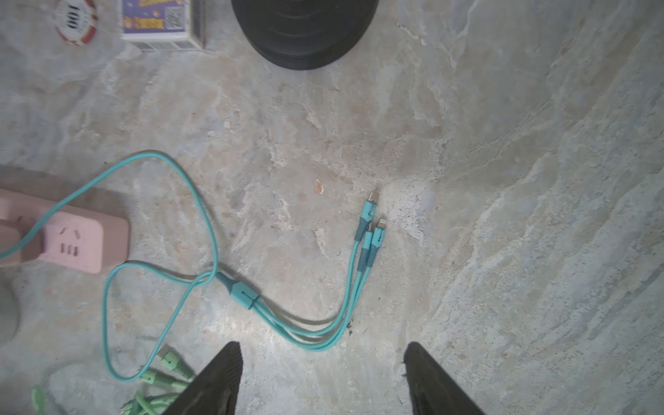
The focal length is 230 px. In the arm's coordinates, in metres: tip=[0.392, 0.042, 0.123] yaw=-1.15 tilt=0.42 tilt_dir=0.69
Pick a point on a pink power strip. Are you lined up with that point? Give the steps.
Pink power strip: at (86, 237)
Going straight down, the gripper lands at: (338, 273)
Error right in the picture ≈ -0.215 m
Error up in the picture ≈ 0.031 m
Picture right, in the arm's axes = (cos(yaw), sin(yaw)) = (cos(-1.15), sin(-1.15)) = (0.408, -0.913)
Picture up, in the arm's axes = (-sin(yaw), cos(yaw)) = (0.913, 0.408)
Move = error right × picture right + error up × picture up = -0.215 × (0.408, -0.913) + 0.031 × (0.913, 0.408) = (-0.059, 0.209) m
Goal = tip + move = (0.392, 0.042) + (-0.059, 0.209) = (0.333, 0.251) m
Length of the move = √((-0.059)² + 0.209²) = 0.217 m
Lined up (within 0.02 m)? 0.217 ≥ 0.02, so no
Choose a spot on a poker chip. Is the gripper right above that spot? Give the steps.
Poker chip: at (77, 19)
Going straight down, the gripper lands at: (338, 273)
Error right in the picture ≈ -0.231 m
Error up in the picture ≈ 0.210 m
Picture right, in the arm's axes = (cos(yaw), sin(yaw)) = (cos(-1.15), sin(-1.15)) = (0.408, -0.913)
Picture up, in the arm's axes = (-sin(yaw), cos(yaw)) = (0.913, 0.408)
Move = error right × picture right + error up × picture up = -0.231 × (0.408, -0.913) + 0.210 × (0.913, 0.408) = (0.097, 0.297) m
Goal = tip + move = (0.392, 0.042) + (0.097, 0.297) = (0.489, 0.339) m
Length of the move = √(0.097² + 0.297²) = 0.312 m
Lined up (within 0.02 m)? 0.312 ≥ 0.02, so no
